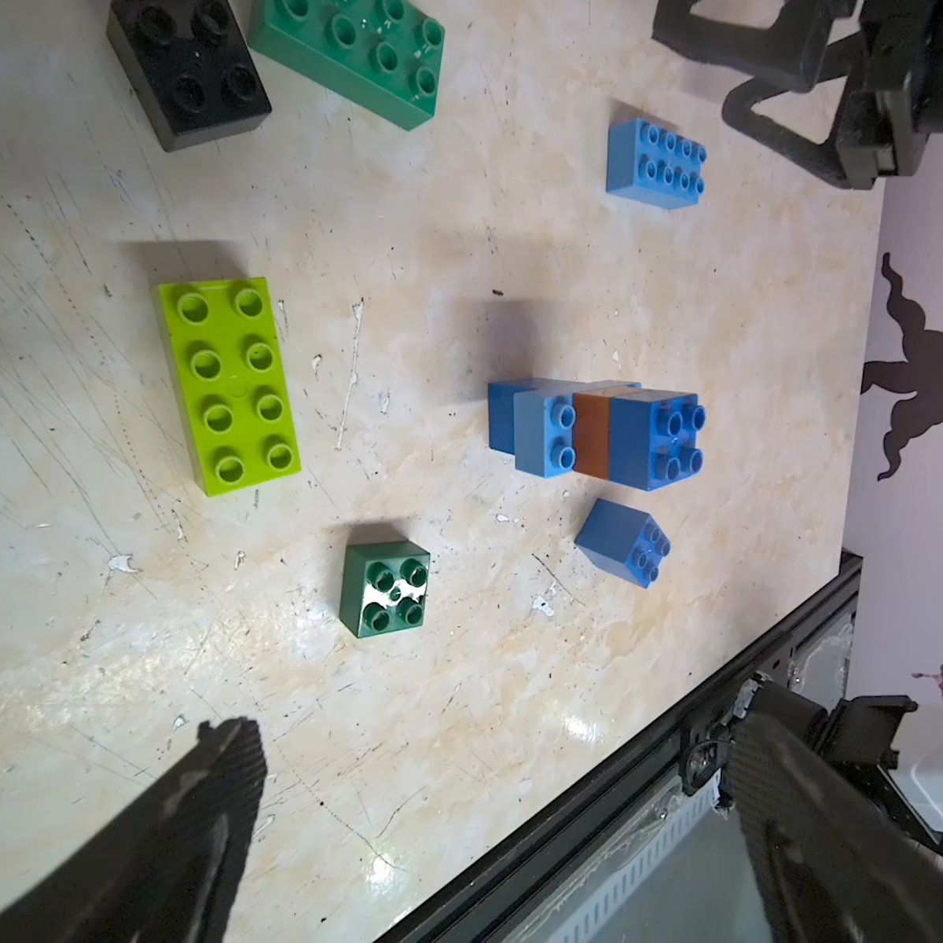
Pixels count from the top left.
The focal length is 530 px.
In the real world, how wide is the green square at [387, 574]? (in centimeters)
Approx. 3.5 centimeters
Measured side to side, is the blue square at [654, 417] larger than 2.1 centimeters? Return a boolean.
True
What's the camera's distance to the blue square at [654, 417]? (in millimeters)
Approx. 192 millimeters
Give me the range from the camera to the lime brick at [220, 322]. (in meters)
Approx. 0.166 meters
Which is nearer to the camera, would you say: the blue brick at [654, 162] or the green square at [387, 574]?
The green square
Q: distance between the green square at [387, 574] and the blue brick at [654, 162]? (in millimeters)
Approx. 246 millimeters
